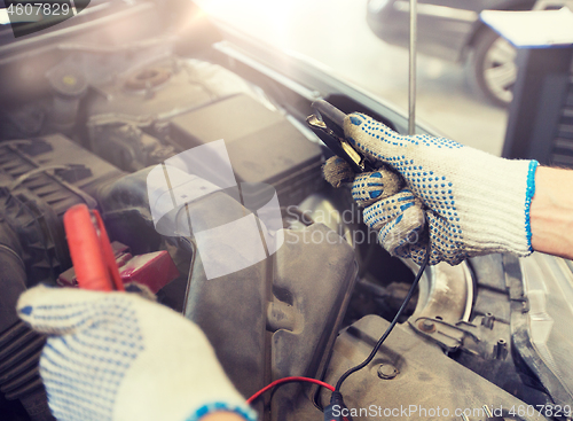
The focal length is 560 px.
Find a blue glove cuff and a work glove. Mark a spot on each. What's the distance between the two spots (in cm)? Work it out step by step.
Blue glove cuff: pixel (530, 200), depth ≈ 50.2 cm
Work glove: pixel (437, 194), depth ≈ 51.3 cm
Gap across the image ≈ 8.0 cm
Depth gap = 51.3 − 50.2 = 1.1 cm
Distance = √(gap across the image² + depth gap²) = √(8.0² + 1.1²) = 8.1 cm
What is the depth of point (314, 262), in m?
0.55
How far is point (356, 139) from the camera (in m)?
0.53
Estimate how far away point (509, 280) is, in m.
0.60
